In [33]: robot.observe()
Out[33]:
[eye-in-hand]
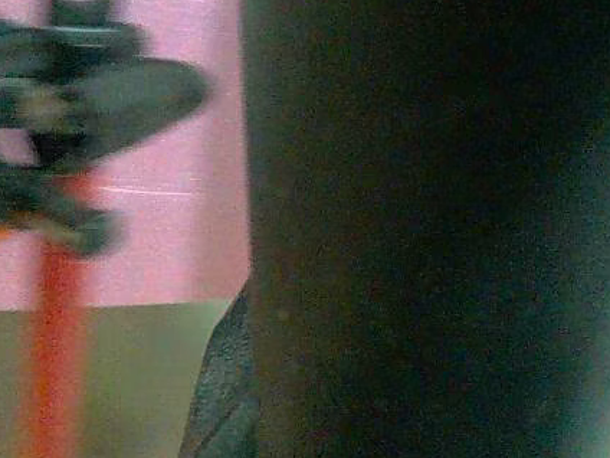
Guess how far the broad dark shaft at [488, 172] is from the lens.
0.054 m
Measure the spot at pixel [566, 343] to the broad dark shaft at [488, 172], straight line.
0.023 m
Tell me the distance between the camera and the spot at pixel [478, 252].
0.067 m
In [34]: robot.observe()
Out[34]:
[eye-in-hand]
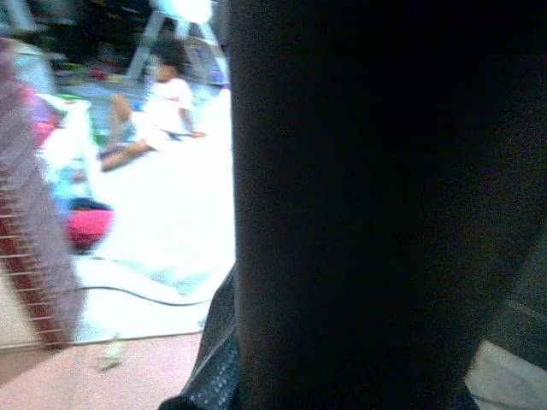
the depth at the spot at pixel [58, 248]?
0.856 m
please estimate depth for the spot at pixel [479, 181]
0.064 m
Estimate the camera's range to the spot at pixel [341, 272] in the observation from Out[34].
0.069 m
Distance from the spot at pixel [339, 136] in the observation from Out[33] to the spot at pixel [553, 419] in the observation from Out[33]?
0.039 m
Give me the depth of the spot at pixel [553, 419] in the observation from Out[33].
0.065 m
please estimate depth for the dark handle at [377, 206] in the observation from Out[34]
0.066 m
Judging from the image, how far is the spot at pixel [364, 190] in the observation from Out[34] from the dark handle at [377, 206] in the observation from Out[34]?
0.004 m
